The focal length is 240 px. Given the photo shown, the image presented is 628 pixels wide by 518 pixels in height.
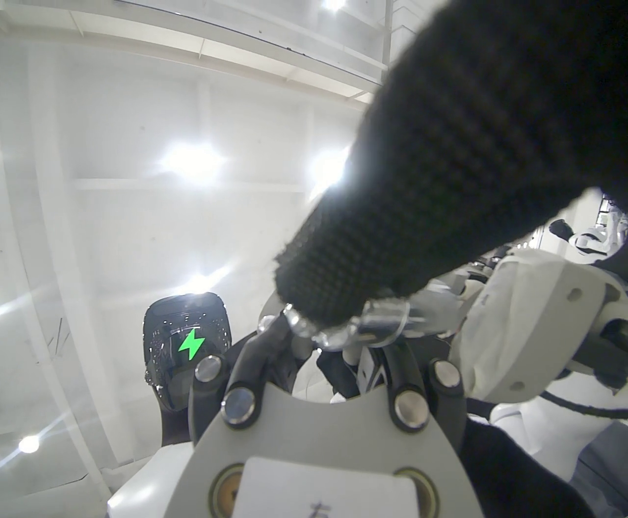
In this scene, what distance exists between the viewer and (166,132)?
3.231 m

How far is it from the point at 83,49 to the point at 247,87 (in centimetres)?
214.7

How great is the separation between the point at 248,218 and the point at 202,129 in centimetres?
147.5

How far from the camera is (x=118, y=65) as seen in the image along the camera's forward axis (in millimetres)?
2790

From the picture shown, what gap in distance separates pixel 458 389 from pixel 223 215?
156.07 inches

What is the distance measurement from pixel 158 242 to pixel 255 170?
186.2 centimetres

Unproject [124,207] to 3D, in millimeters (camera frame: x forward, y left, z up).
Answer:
(3107, 2738, 571)

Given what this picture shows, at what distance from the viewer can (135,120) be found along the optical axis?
3.032m

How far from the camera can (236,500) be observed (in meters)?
0.043

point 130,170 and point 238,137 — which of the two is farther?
point 238,137

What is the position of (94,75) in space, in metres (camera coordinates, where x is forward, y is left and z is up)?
(2.687, 2.934, 2.235)

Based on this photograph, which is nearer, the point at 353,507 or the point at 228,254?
the point at 353,507

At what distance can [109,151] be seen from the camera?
116.07 inches

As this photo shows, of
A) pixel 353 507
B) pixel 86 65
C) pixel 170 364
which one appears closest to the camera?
pixel 353 507

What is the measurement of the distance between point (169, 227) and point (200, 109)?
5.969 ft

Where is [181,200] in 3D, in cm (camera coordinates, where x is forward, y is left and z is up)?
(342.9, 208.5, 71.8)

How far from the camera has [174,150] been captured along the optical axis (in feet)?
10.885

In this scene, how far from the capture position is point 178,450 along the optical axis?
0.306 metres

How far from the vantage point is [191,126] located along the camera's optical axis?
11.067 ft

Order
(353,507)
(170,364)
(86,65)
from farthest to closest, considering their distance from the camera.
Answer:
(86,65) → (170,364) → (353,507)

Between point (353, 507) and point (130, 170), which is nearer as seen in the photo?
point (353, 507)

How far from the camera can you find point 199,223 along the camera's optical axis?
3.570m

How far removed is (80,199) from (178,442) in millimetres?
3998
